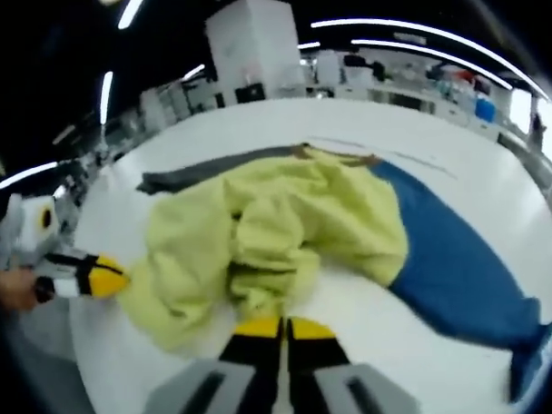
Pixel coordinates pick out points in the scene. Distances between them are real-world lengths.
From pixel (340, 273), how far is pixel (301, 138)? 32.2 centimeters
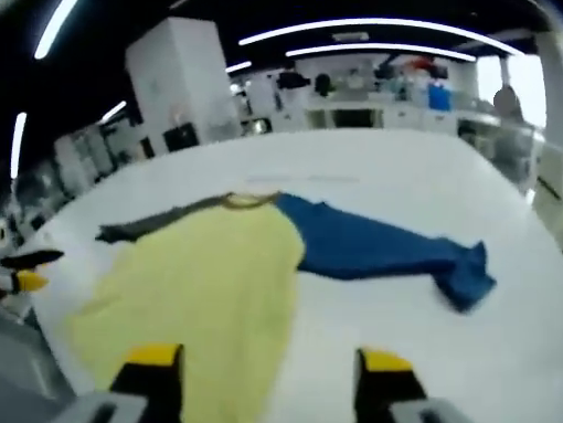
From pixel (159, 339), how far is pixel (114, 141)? 671.4 centimeters
